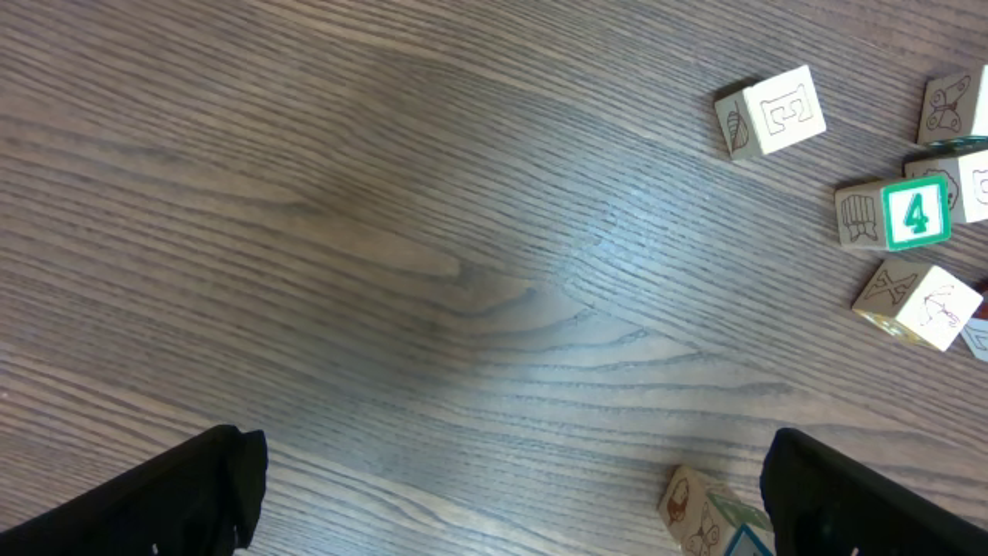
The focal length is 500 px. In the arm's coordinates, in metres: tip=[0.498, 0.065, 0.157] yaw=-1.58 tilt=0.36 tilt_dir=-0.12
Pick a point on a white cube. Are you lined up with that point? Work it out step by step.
White cube: at (962, 169)
Spot straight below the gripper: (481, 315)
Offset right in the image ~ 0.213 m
Offset up in the image ~ 0.074 m
Image right, in the arm's axes = (cos(yaw), sin(yaw)) = (cos(-1.58), sin(-1.58)) = (-0.009, -1.000)
Image up, in the arm's axes = (-sin(yaw), cos(yaw)) = (1.000, -0.009)
Move = offset right * image right + offset up * image up = 0.213 * (-0.009, -1.000) + 0.074 * (1.000, -0.009) = (0.072, -0.214) m
Target = tip + move = (0.498, 0.065) + (0.072, -0.214) = (0.570, -0.149) m
Length of the move = sqrt(0.072**2 + (-0.214)**2) = 0.226 m
Lined up (within 0.02 m)? 0.226 >= 0.02, so no
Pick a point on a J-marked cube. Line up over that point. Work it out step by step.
J-marked cube: at (769, 116)
Spot straight below the gripper: (481, 315)
Offset right in the image ~ 0.124 m
Offset up in the image ~ 0.095 m
Image right, in the arm's axes = (cos(yaw), sin(yaw)) = (cos(-1.58), sin(-1.58)) = (-0.009, -1.000)
Image up, in the arm's axes = (-sin(yaw), cos(yaw)) = (1.000, -0.009)
Move = offset right * image right + offset up * image up = 0.124 * (-0.009, -1.000) + 0.095 * (1.000, -0.009) = (0.094, -0.125) m
Target = tip + move = (0.498, 0.065) + (0.094, -0.125) = (0.592, -0.060) m
Length of the move = sqrt(0.094**2 + (-0.125)**2) = 0.156 m
Lined up before the move (within 0.02 m)? 0.156 >= 0.02, so no
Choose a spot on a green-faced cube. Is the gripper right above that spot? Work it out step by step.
Green-faced cube: at (893, 213)
Spot straight below the gripper: (481, 315)
Offset right in the image ~ 0.185 m
Offset up in the image ~ 0.054 m
Image right, in the arm's axes = (cos(yaw), sin(yaw)) = (cos(-1.58), sin(-1.58)) = (-0.009, -1.000)
Image up, in the arm's axes = (-sin(yaw), cos(yaw)) = (1.000, -0.009)
Move = offset right * image right + offset up * image up = 0.185 * (-0.009, -1.000) + 0.054 * (1.000, -0.009) = (0.052, -0.185) m
Target = tip + move = (0.498, 0.065) + (0.052, -0.185) = (0.550, -0.120) m
Length of the move = sqrt(0.052**2 + (-0.185)**2) = 0.192 m
Lined up (within 0.02 m)? 0.192 >= 0.02, so no
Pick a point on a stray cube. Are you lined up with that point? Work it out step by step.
Stray cube: at (954, 101)
Spot straight below the gripper: (481, 315)
Offset right in the image ~ 0.217 m
Offset up in the image ~ 0.106 m
Image right, in the arm's axes = (cos(yaw), sin(yaw)) = (cos(-1.58), sin(-1.58)) = (-0.009, -1.000)
Image up, in the arm's axes = (-sin(yaw), cos(yaw)) = (1.000, -0.009)
Move = offset right * image right + offset up * image up = 0.217 * (-0.009, -1.000) + 0.106 * (1.000, -0.009) = (0.104, -0.218) m
Target = tip + move = (0.498, 0.065) + (0.104, -0.218) = (0.602, -0.153) m
Length of the move = sqrt(0.104**2 + (-0.218)**2) = 0.242 m
Lined up (within 0.02 m)? 0.242 >= 0.02, so no
